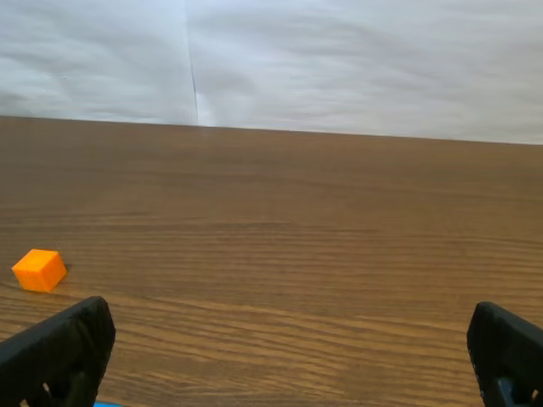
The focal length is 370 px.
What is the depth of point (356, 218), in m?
0.435
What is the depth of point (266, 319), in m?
0.312
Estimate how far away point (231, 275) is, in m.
0.354
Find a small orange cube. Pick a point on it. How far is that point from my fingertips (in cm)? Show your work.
Where the fingertips would meet: at (288, 321), depth ≈ 9.9 cm
Small orange cube: at (39, 270), depth ≈ 31.9 cm
Ahead = object depth - fingertip depth = 31.9 - 9.9 = 22.0 cm
Right of the fingertips ≈ -21.6 cm
Down from the fingertips ≈ 2.5 cm
Total distance = sqrt(ahead^2 + right^2 + down^2) = sqrt(22.0^2 + (-21.6)^2 + 2.5^2) = 30.9 cm
